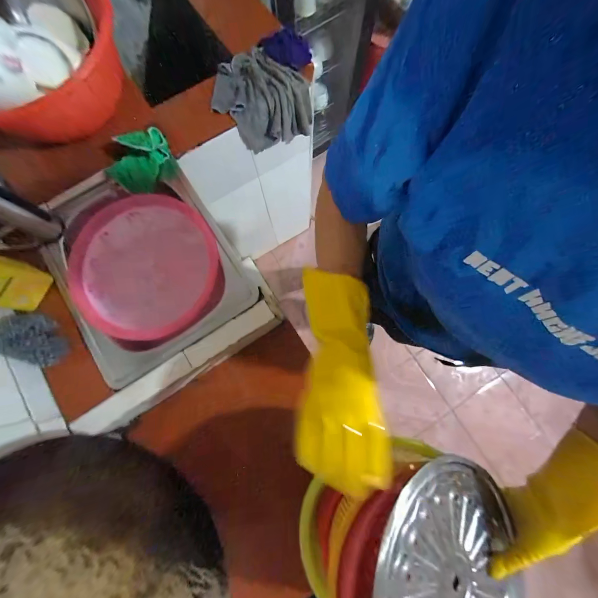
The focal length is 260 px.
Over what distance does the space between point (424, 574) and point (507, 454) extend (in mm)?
1240

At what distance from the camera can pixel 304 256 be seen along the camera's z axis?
58.79 inches

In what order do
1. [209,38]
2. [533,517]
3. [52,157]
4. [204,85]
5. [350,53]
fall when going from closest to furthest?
[533,517], [52,157], [204,85], [209,38], [350,53]

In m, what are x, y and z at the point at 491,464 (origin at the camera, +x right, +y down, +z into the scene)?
(0.895, 0.768, 1.205)

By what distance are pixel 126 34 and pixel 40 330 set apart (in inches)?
36.88

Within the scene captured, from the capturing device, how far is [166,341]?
545 millimetres

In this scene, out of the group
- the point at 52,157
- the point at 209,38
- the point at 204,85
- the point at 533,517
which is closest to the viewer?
the point at 533,517

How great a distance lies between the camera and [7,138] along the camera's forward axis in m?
0.499

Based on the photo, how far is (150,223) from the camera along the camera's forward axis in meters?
0.624

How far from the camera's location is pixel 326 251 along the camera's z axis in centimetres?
45.2

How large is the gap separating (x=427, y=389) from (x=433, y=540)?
1.054 meters

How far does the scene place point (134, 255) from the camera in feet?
2.059

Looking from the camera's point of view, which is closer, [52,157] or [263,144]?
[52,157]

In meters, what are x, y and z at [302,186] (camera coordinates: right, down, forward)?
(0.014, -0.455, 1.054)

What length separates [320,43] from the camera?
1.082m

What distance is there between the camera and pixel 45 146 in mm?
541

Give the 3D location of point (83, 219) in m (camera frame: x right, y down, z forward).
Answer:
(-0.490, -0.180, 0.589)

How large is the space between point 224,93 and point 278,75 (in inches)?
5.42

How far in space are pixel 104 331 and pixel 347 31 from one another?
4.776 ft

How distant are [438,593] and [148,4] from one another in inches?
60.16

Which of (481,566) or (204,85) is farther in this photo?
(204,85)

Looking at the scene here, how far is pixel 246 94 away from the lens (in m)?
0.620
